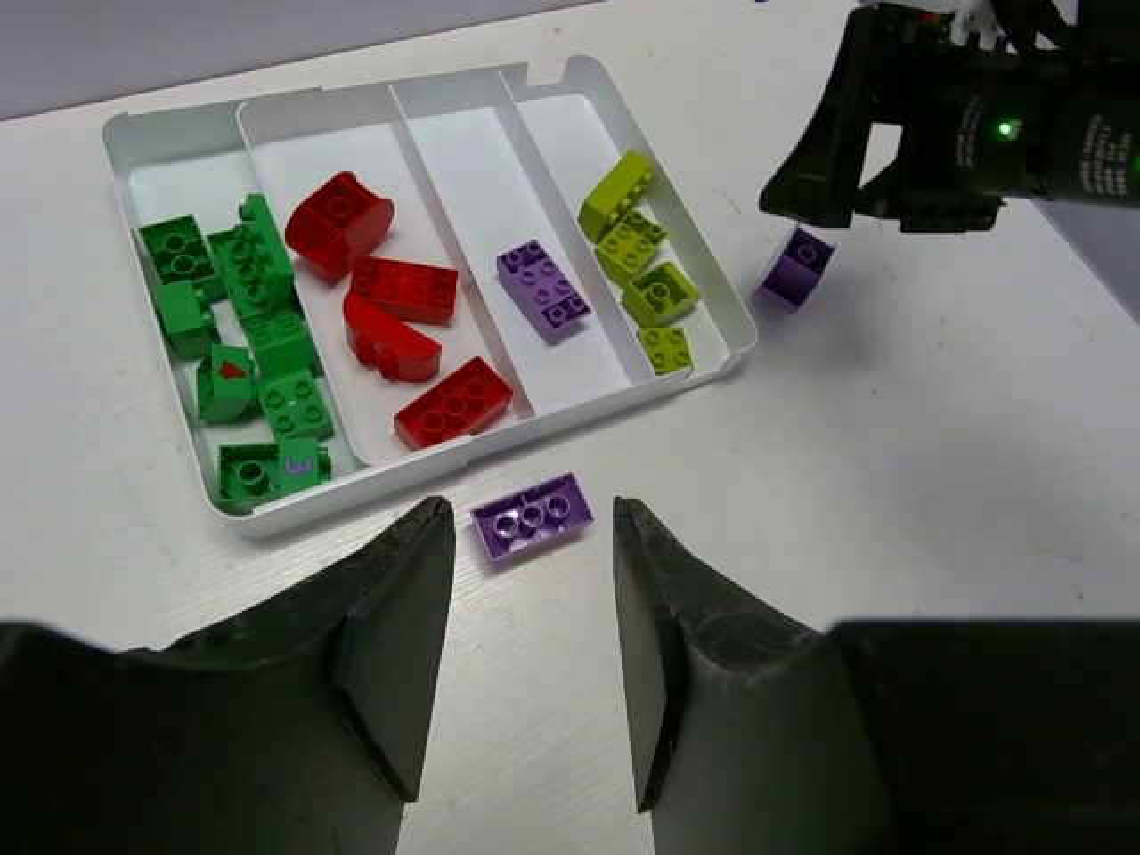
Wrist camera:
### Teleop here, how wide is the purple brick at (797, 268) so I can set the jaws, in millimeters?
Roughly 34 mm

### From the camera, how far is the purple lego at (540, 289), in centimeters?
Roughly 44.3 cm

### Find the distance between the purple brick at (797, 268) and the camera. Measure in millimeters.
Roughly 471 mm

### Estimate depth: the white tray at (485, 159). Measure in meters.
Roughly 0.503 m

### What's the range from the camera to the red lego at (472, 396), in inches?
Roughly 16.5 in

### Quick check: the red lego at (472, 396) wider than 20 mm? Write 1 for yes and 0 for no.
1

